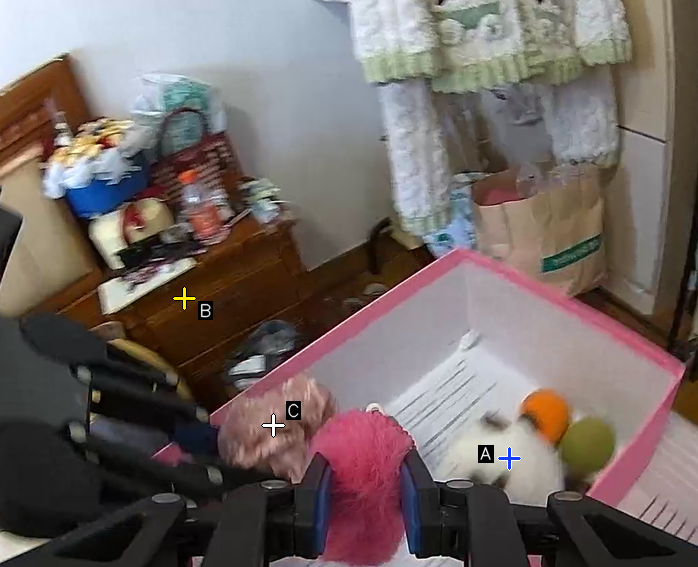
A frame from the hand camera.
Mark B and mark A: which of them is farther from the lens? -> mark B
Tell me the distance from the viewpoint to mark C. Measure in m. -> 0.222
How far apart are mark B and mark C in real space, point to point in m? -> 0.895
